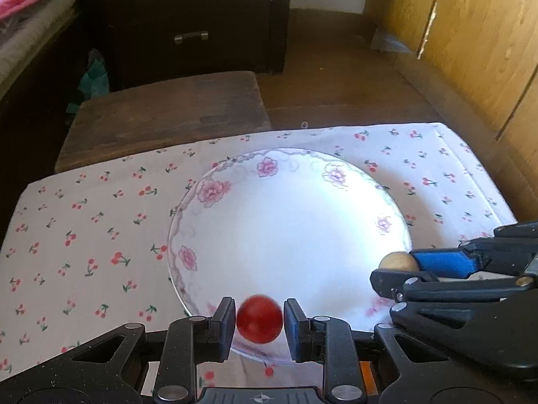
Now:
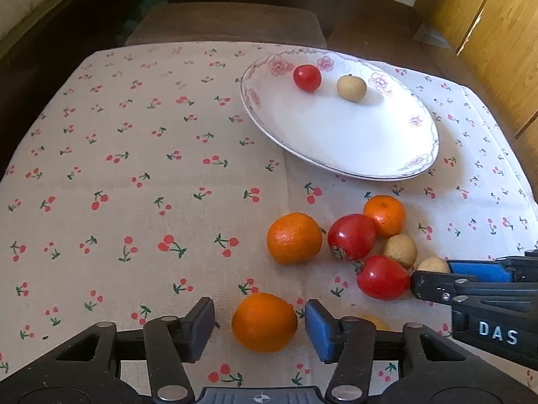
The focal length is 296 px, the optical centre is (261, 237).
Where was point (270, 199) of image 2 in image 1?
[226, 382]
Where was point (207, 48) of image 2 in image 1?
[135, 167]
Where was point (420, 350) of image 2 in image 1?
on the gripper
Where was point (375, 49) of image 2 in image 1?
[333, 73]
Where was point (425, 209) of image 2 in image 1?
hidden
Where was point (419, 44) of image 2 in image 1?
[377, 52]
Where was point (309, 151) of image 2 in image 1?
hidden
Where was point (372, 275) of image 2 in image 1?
out of view
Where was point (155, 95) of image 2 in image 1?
[91, 255]
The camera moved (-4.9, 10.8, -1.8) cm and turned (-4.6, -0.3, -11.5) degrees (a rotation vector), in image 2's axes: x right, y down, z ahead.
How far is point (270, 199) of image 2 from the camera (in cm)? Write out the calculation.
Match in image 1: (226, 382)
Lens distortion: too large to triangulate
Depth ≈ 21.6 cm
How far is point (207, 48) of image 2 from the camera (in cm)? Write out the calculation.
Match in image 1: (135, 167)
Lens distortion: too large to triangulate
Depth ≈ 30.9 cm
